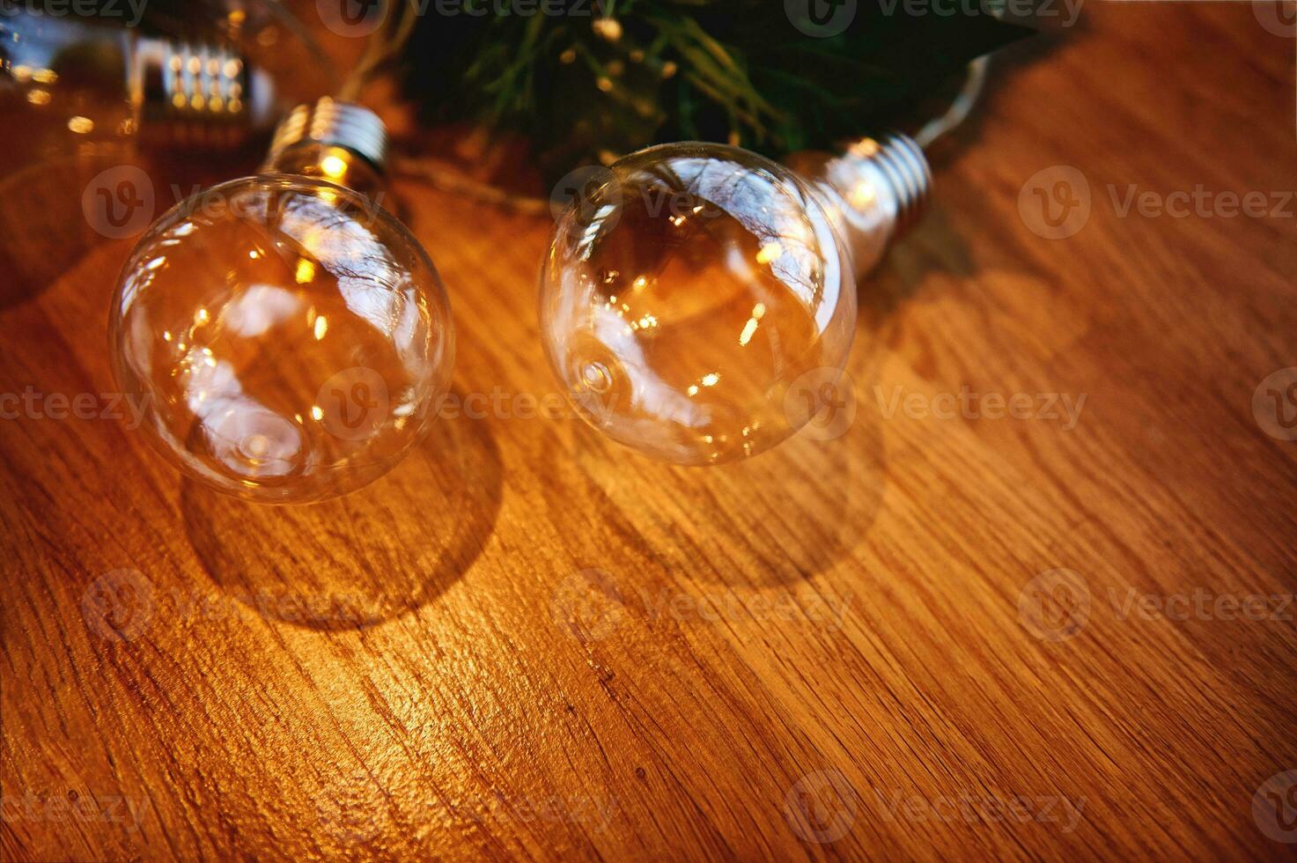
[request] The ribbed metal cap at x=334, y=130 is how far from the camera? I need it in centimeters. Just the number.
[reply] 29
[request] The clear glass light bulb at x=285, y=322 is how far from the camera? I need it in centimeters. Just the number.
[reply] 27
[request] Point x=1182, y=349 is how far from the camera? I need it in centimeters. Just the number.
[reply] 33
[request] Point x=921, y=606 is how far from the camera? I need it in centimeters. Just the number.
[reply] 28
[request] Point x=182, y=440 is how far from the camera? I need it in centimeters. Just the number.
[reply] 25
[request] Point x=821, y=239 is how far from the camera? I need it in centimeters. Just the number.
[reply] 26
